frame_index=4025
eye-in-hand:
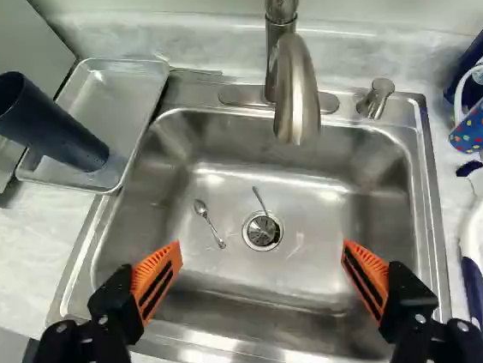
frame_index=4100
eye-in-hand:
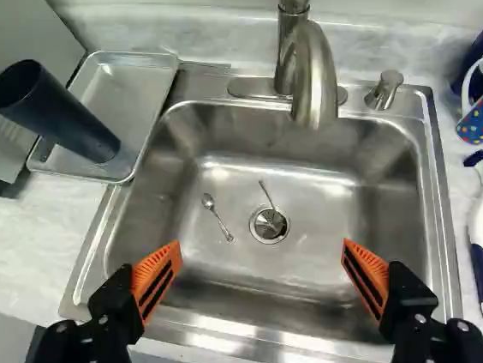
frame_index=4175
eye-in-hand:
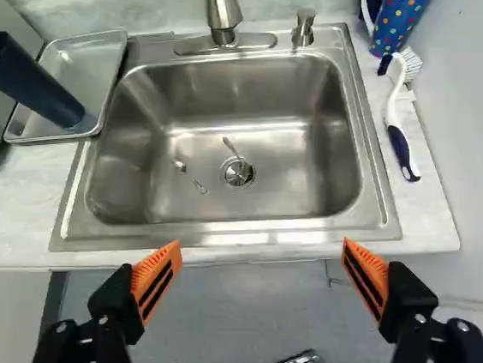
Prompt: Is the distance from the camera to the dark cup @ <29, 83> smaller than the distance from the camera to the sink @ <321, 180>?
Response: yes

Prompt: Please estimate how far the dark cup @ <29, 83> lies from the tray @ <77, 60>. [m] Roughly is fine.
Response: ~0.24 m

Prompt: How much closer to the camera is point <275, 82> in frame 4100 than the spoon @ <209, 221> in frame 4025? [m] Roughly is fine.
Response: 0.15 m

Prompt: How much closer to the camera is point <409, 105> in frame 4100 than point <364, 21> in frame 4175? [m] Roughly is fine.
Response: 0.11 m

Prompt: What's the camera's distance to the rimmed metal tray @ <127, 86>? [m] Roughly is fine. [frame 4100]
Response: ~0.52 m

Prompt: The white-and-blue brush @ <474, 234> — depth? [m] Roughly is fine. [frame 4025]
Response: ~0.30 m

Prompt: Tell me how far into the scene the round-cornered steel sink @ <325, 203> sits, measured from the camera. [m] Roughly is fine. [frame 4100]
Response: ~0.52 m

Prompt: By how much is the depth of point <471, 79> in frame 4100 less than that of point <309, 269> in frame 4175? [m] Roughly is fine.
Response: 0.78 m

